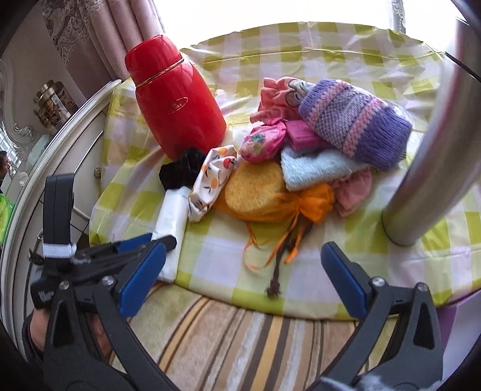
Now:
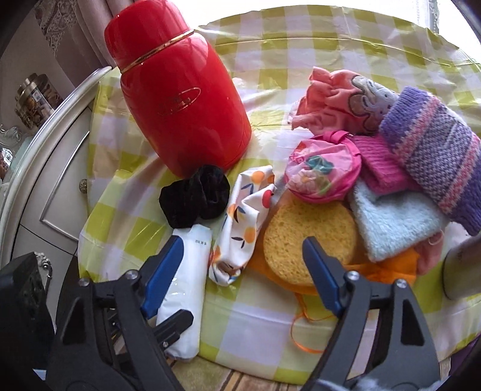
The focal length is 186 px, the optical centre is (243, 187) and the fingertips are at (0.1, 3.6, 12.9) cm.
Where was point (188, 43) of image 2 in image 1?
[180, 68]
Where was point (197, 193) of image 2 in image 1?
[184, 163]
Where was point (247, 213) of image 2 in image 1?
[212, 169]
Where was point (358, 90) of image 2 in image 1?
[292, 89]
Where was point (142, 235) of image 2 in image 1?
[144, 202]
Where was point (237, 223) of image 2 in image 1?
[206, 177]
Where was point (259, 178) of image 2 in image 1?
[223, 152]
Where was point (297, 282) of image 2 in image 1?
[243, 211]
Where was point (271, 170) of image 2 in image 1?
[232, 148]
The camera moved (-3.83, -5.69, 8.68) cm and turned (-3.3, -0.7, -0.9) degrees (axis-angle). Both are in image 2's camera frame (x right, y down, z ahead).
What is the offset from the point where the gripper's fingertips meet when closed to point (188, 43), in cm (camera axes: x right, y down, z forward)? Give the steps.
Match in image 1: (180, 68)
Lens distortion: too large to triangulate
Depth ≈ 13.4 cm
Right of the camera ≈ -5.3 cm
Down from the camera ≈ -13.9 cm
From the fingertips = (right, down, depth) − fingertips = (-5.3, -13.9, 13.4) − (0.1, 3.6, 12.9) = (-5.4, -17.5, 0.5) cm
Would the fingertips close on that exact spot? no
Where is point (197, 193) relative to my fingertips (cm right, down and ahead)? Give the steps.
Match in image 1: (184, 163)
Lens distortion: small
With the camera's turn undone = (184, 163) rotated by (3.3, 0.7, 0.9) degrees = (186, 151)
Parallax in y = 151 − 193 = -42 px
Pixels from centre = 151 − 187 = -36 px
Depth = (focal length × move down − pixels from centre × move ahead) / parallax = (186 × (-5.69) − (-36) × 8.68) / (-42) = (-1058.34 − (-312.48)) / (-42) = -745.86 / (-42) = 17.8 cm
Right of the camera = (x − centre x) × depth / focal length = (197 − 243) × 17.8 / 186 = -4.4 cm
Down from the camera = (y − centre y) × depth / focal length = (193 − 187) × 17.8 / 186 = 0.6 cm
From the fingertips = (right, down, depth) − fingertips = (-4.4, 0.6, 17.8) − (0.1, 3.6, 12.9) = (-4.5, -3.0, 4.9) cm
Would the fingertips close on that exact spot? no
